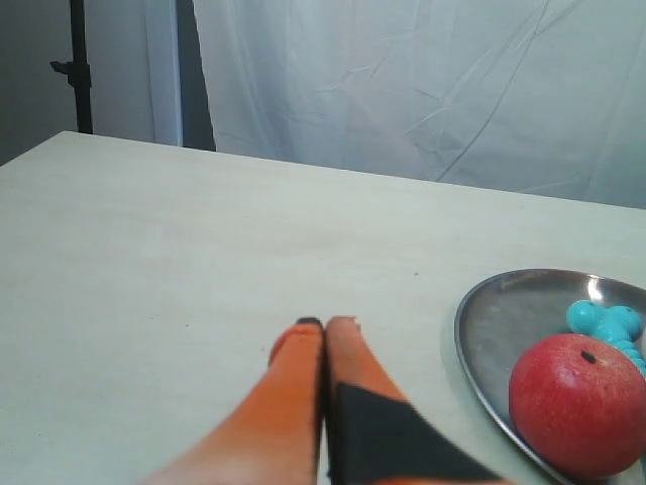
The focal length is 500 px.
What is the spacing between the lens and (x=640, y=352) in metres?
0.388

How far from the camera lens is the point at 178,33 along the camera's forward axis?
3.111 feet

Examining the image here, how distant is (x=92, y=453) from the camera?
290 millimetres

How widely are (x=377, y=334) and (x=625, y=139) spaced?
22.60 inches

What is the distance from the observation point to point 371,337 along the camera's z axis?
0.398 m

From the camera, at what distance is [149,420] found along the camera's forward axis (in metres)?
0.312

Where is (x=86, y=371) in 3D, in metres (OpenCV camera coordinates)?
(-0.159, 0.103, 0.341)

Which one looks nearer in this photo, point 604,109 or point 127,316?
point 127,316

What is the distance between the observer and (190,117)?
1.031 meters

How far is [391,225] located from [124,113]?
0.720 metres

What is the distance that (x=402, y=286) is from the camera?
1.521ft

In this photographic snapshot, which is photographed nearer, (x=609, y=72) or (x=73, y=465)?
(x=73, y=465)

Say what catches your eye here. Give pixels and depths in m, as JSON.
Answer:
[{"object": "dark stand", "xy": [80, 71], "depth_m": 0.742}, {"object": "plate", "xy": [495, 323], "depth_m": 0.424}, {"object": "apple", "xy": [577, 405], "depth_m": 0.280}]

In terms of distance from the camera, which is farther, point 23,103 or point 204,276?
point 23,103

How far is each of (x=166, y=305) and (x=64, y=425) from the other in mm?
120

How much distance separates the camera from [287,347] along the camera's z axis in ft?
0.324

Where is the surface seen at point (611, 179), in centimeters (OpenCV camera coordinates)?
(45.0, -6.3, 77.9)

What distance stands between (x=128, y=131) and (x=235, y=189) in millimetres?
572
